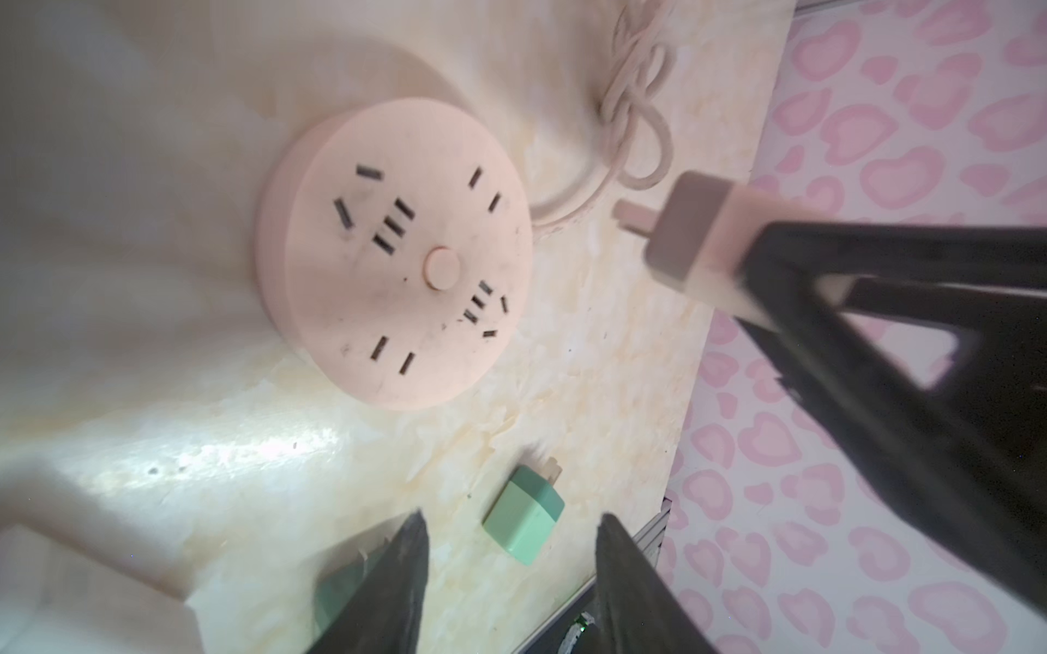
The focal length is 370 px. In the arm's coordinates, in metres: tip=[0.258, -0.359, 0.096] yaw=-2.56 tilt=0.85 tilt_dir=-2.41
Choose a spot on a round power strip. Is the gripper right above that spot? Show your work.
Round power strip: pixel (394, 232)
Where the gripper would land: (353, 408)
Offset right in the picture ~ 0.009 m
Offset up in the picture ~ 0.067 m
Picture right, in the arm's axes = (cos(yaw), sin(yaw)) = (cos(-2.56), sin(-2.56)) = (-0.836, -0.549)
Picture up, in the arm's axes = (-sin(yaw), cos(yaw)) = (0.549, -0.836)
Move = offset right * picture right + offset up * picture up = 0.009 * (-0.836, -0.549) + 0.067 * (0.549, -0.836) = (0.029, -0.061) m
Goal = tip + move = (0.258, -0.359) + (0.029, -0.061) = (0.287, -0.420) m
Length of the move = sqrt(0.029**2 + (-0.061)**2) = 0.068 m
Lined up (within 0.02 m)? 0.068 >= 0.02, so no
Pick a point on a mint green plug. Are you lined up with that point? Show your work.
Mint green plug: pixel (529, 507)
Where the gripper would land: (353, 408)
Offset right in the picture ~ 0.085 m
Offset up in the picture ~ -0.097 m
Picture right, in the arm's axes = (cos(yaw), sin(yaw)) = (cos(-2.56), sin(-2.56)) = (-0.836, -0.549)
Picture up, in the arm's axes = (-sin(yaw), cos(yaw)) = (0.549, -0.836)
Move = offset right * picture right + offset up * picture up = 0.085 * (-0.836, -0.549) + (-0.097) * (0.549, -0.836) = (-0.124, 0.034) m
Goal = tip + move = (0.258, -0.359) + (-0.124, 0.034) = (0.134, -0.325) m
Length of the move = sqrt((-0.124)**2 + 0.034**2) = 0.129 m
Lined up (within 0.02 m)? 0.129 >= 0.02, so no
